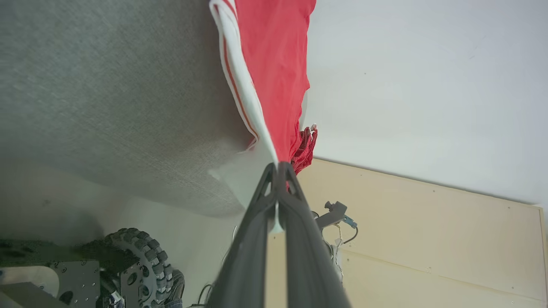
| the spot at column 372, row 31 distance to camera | 644 millimetres |
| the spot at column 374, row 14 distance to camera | 593 millimetres |
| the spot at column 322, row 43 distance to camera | 710 millimetres |
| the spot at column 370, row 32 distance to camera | 647 millimetres |
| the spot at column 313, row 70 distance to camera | 812 millimetres |
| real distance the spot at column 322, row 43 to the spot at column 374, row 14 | 176 millimetres |
